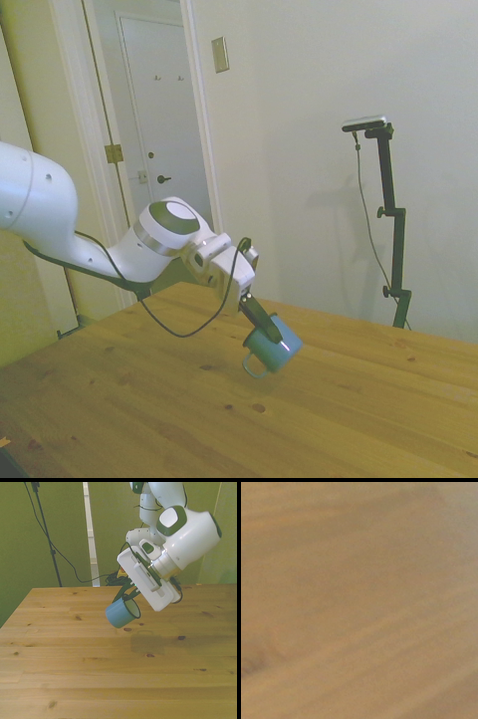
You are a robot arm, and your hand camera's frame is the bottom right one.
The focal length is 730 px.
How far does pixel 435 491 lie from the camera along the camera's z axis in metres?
0.455

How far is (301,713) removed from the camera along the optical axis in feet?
1.030

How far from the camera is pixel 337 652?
34.2 cm

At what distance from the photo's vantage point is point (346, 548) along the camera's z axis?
0.375 m

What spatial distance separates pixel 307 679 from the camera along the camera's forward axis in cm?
32.4

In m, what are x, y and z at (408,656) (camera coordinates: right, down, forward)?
(0.025, 0.029, 0.376)

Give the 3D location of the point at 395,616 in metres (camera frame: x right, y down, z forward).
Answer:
(0.019, 0.008, 0.382)

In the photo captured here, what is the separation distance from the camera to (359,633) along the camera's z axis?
0.357 meters

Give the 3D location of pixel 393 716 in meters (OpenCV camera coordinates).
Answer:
(0.016, 0.056, 0.352)

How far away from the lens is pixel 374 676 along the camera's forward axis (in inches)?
13.89

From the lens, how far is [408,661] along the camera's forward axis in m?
0.374

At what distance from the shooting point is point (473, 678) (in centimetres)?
40.6

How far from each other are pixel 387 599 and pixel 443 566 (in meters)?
0.061
